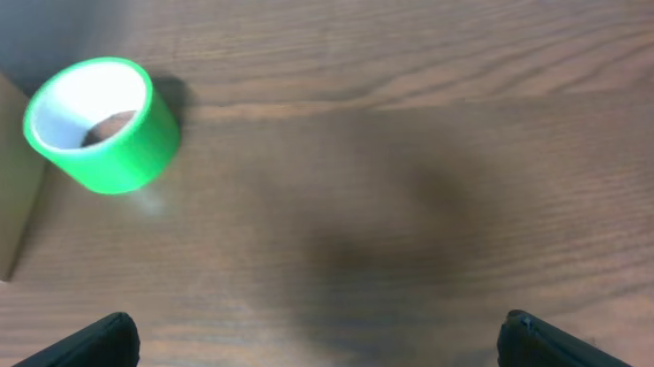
**14cm wide hole, the green roll pass or not**
Yes.

